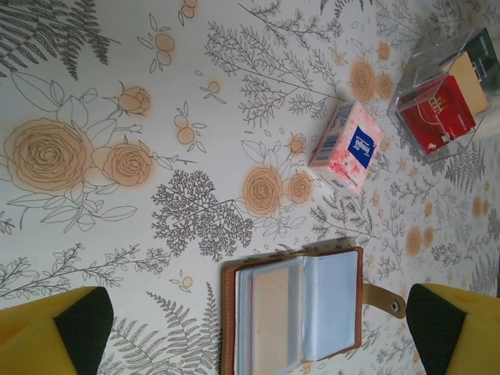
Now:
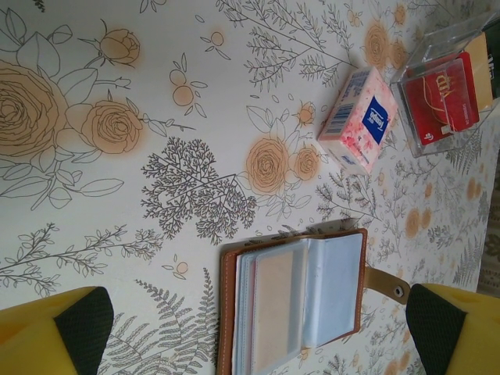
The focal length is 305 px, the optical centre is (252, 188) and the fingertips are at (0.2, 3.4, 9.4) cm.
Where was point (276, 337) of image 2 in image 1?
[275, 348]
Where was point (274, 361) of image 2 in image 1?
[275, 371]
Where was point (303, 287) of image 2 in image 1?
[300, 302]
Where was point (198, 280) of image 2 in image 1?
[201, 293]
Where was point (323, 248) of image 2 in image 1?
[317, 265]
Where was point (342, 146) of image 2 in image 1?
[330, 171]
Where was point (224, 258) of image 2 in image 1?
[224, 273]
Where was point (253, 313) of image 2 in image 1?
[252, 324]
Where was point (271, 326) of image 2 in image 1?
[270, 337]
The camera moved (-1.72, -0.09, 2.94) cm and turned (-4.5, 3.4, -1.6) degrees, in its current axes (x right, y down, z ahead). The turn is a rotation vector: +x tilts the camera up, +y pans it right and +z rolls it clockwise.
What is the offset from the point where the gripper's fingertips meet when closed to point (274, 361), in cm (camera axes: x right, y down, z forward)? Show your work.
Match in image 1: (275, 371)
Lens distortion: small
Corrected for the turn = (275, 371) rotated by (4.5, -3.4, 1.6) degrees = (252, 340)
Shift in x = 252 − 274 = -22 px
Pixels from centre = 252 − 252 = 0 px
Depth = (focal length × move right − pixels from centre × move ahead) ÷ shift = (305 × (-1.72) − 0 × 2.94) ÷ (-22) = (-524.6 − 0) ÷ (-22) = -524.6 ÷ (-22) = 23.8 cm
Right of the camera = (x − centre x) × depth ÷ focal length = (274 − 252) × 23.8 ÷ 305 = 1.7 cm
Down from the camera = (y − centre y) × depth ÷ focal length = (361 − 188) × 23.8 ÷ 305 = 13.5 cm
From the fingertips = (right, down, depth) − fingertips = (1.7, 13.5, 23.8) − (0.2, 3.4, 9.4) = (1.5, 10.1, 14.4) cm
Between the fingers? no
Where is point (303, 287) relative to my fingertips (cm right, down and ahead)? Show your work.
Match in image 1: (300, 302)
Lens distortion: small
Corrected for the turn = (300, 302) rotated by (4.5, -3.4, 1.6) degrees = (278, 276)
Shift in x = 278 − 303 = -25 px
Pixels from centre = 278 − 252 = 26 px
Depth = (focal length × move right − pixels from centre × move ahead) ÷ shift = (305 × (-1.72) − 26 × 2.94) ÷ (-25) = (-524.6 − 76.44) ÷ (-25) = -601.04 ÷ (-25) = 24.0 cm
Right of the camera = (x − centre x) × depth ÷ focal length = (303 − 252) × 24.0 ÷ 305 = 4.0 cm
Down from the camera = (y − centre y) × depth ÷ focal length = (287 − 188) × 24.0 ÷ 305 = 7.8 cm
From the fingertips = (right, down, depth) − fingertips = (4.0, 7.8, 24.0) − (0.2, 3.4, 9.4) = (3.8, 4.4, 14.6) cm
Between the fingers? no
